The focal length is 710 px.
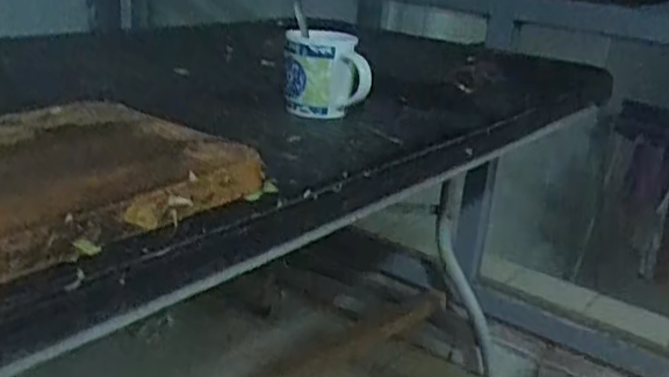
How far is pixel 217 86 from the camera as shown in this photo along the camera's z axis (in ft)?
3.157

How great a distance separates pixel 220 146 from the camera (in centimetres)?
58.8

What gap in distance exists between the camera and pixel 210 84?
968mm

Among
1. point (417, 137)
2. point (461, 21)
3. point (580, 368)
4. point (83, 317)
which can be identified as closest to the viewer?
point (83, 317)

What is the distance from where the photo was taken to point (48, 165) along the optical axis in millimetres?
530

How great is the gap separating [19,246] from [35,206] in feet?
0.136

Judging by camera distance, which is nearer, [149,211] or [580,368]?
[149,211]

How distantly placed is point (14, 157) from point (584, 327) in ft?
4.255

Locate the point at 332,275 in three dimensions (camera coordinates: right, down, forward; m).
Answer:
(-0.004, 0.206, 1.682)

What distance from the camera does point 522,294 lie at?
1.632 metres

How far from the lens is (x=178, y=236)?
0.504 metres

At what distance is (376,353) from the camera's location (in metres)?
1.621

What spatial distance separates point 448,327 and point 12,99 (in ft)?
3.353

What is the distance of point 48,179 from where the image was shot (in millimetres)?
500

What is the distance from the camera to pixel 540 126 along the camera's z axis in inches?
41.10

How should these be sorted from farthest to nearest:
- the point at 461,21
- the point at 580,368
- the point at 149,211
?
the point at 461,21, the point at 580,368, the point at 149,211

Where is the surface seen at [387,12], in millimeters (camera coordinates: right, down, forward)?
(157, -523, 2101)

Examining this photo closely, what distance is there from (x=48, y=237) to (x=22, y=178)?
9.1cm

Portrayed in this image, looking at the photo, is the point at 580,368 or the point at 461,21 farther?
the point at 461,21

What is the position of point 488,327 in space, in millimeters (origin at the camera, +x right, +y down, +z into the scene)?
(335, 302, 1540)

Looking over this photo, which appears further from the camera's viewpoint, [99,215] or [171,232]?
[171,232]

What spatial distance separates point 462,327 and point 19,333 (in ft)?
4.046

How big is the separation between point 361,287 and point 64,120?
3.708 feet
